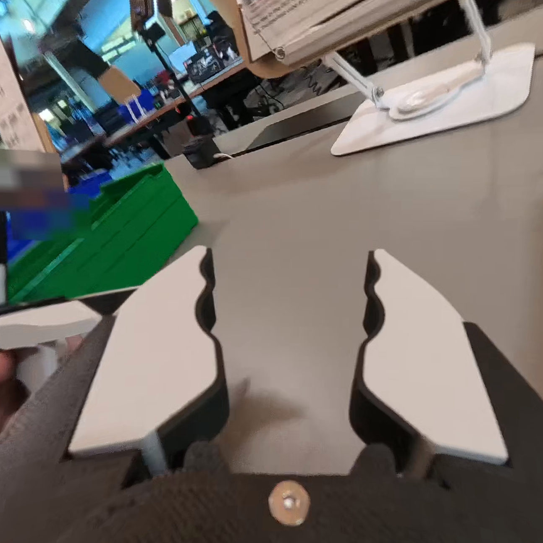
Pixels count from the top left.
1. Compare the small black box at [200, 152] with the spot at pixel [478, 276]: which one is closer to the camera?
Looks like the spot at pixel [478, 276].
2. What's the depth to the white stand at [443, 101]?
Approximately 38.5 cm.
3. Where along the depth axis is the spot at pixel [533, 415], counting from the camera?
6.5 cm, roughly.
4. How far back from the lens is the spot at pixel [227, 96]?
That's 228.0 cm.
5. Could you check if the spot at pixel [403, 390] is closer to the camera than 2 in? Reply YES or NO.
NO
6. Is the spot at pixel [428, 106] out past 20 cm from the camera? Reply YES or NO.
YES
